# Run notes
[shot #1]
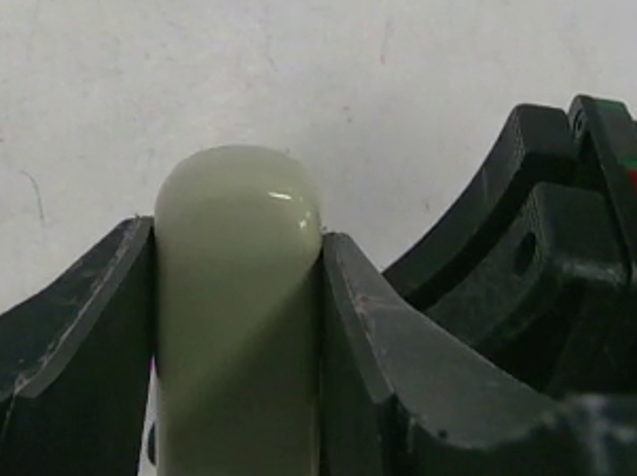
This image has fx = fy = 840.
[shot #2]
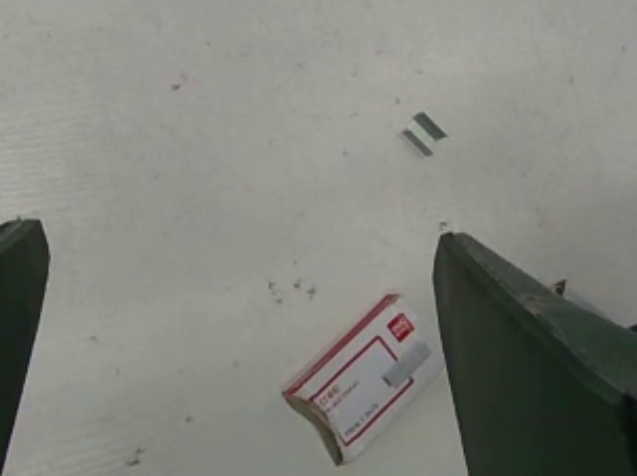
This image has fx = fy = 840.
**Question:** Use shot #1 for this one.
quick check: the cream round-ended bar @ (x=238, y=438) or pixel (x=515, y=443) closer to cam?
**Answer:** Pixel (x=515, y=443)

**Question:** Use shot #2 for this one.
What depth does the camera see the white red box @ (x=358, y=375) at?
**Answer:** 14.4 inches

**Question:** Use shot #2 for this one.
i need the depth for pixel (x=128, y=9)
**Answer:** 13.8 inches

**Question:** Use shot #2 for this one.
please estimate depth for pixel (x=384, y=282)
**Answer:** 15.2 inches

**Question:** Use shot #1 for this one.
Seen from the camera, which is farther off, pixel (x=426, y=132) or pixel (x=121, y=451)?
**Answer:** Pixel (x=426, y=132)

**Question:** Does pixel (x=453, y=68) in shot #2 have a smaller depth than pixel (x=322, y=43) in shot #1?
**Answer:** No

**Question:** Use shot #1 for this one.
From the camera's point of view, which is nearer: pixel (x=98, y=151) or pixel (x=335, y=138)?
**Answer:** Pixel (x=98, y=151)

